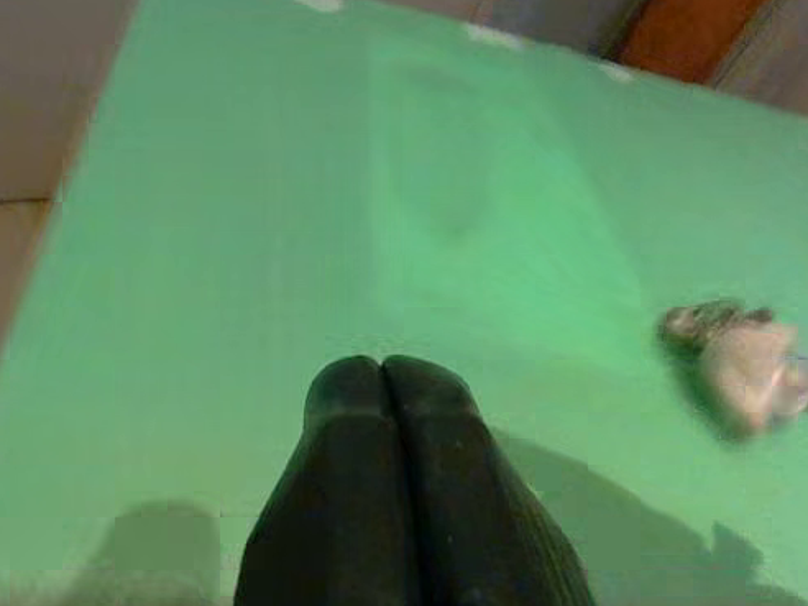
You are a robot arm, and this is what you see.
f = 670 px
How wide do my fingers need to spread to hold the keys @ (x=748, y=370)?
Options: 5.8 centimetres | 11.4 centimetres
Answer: 5.8 centimetres
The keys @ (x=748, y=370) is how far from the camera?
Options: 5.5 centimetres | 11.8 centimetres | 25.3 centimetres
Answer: 25.3 centimetres
